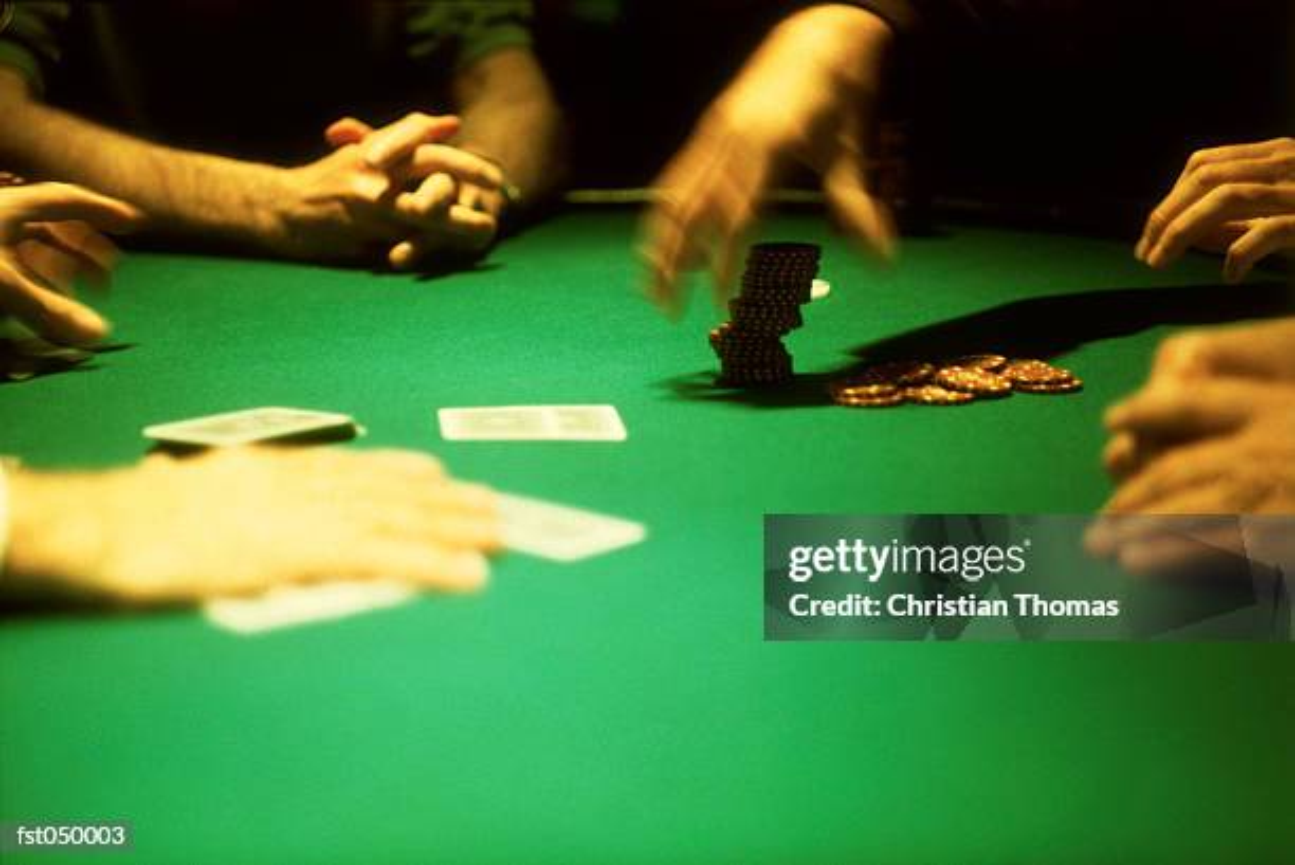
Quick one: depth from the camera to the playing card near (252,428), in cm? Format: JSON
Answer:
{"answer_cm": 113.6}
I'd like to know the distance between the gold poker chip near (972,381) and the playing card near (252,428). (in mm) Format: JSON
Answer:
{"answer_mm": 355}
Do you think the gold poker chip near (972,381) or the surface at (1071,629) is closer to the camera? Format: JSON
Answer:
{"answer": "surface at (1071,629)"}
